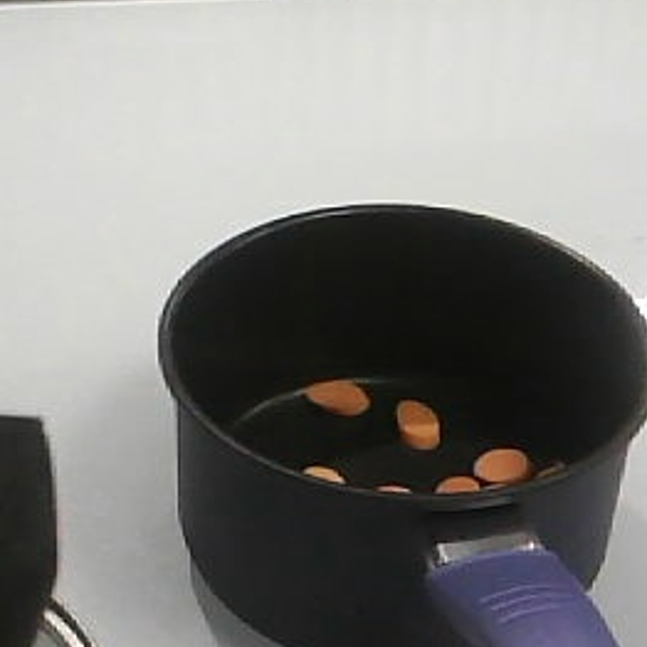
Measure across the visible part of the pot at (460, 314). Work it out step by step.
Actual span ~ 13.4 cm
Edges: (209, 584), (607, 527)
Span in pixels = sqrt((607 - 209)**2 + (584 - 527)**2) = 402 px
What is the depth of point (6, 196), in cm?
64.5
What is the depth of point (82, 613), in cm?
41.3
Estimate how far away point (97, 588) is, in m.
0.422
